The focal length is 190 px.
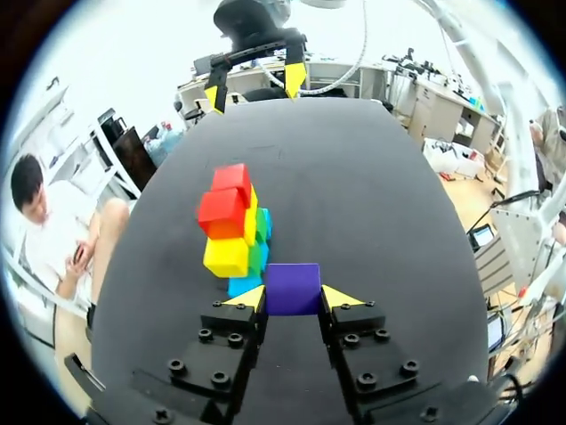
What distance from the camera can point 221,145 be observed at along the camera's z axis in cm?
44.1

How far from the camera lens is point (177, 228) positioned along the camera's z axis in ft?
0.942

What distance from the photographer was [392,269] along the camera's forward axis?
202 mm

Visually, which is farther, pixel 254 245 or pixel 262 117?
pixel 262 117

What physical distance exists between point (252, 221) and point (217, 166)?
25.7 cm

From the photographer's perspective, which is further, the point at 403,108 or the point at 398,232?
the point at 403,108

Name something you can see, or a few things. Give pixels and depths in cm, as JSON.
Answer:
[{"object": "purple cube", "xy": [292, 288], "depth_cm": 9.7}, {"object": "red cubes", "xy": [226, 200], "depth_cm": 14.2}]

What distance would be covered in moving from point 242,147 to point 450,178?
1972 mm

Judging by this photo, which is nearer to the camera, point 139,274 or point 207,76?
point 139,274

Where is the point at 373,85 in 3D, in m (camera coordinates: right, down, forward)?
(1.309, -1.900, 2.082)

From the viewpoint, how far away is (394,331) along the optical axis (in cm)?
15.3

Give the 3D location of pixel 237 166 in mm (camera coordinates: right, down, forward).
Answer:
(-43, -43, 168)

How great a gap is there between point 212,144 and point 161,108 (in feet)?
7.624

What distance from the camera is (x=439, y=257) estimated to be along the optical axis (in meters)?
0.196

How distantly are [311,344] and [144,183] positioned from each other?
1.905m

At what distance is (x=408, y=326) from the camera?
15.2 centimetres

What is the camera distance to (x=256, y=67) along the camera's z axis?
6.018 ft

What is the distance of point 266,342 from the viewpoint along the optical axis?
17.1 centimetres
